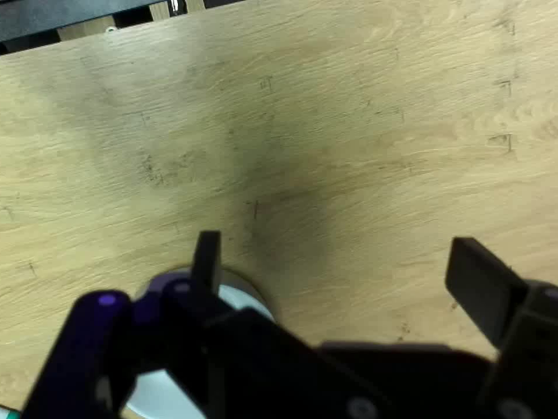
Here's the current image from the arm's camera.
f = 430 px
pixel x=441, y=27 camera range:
441 mm
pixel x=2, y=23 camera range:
404 mm
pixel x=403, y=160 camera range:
484 mm
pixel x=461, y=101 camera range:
475 mm
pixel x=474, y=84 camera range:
472 mm
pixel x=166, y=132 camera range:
410 mm
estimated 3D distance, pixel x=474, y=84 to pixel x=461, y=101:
21 mm
